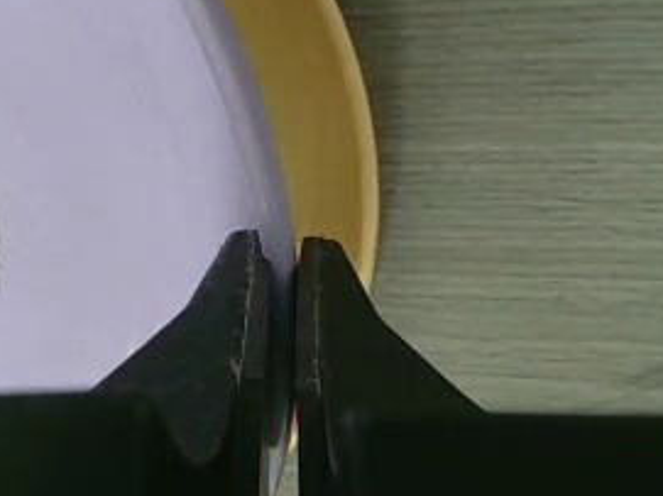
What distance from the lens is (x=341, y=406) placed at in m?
0.083

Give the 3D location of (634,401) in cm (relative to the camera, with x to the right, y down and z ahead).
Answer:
(6.9, 3.5, 22.5)

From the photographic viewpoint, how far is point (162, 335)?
4.00 inches

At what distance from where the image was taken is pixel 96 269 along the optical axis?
0.566 ft

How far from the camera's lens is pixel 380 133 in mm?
214

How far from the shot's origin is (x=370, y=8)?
0.670 ft

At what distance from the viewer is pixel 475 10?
20.0cm

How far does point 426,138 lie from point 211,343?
0.122 meters

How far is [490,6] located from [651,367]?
9.0 centimetres

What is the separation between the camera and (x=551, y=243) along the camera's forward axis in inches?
8.48

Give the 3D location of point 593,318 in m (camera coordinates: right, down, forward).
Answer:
(0.059, 0.016, 0.220)

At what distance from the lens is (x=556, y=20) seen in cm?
19.8

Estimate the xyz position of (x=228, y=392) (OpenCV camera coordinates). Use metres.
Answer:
(-0.009, 0.013, 0.087)

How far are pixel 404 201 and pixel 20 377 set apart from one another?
9.0 cm

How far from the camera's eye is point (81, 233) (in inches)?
6.71

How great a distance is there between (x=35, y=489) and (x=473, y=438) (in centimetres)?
1.5

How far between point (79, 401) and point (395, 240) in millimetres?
188

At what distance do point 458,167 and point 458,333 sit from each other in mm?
40
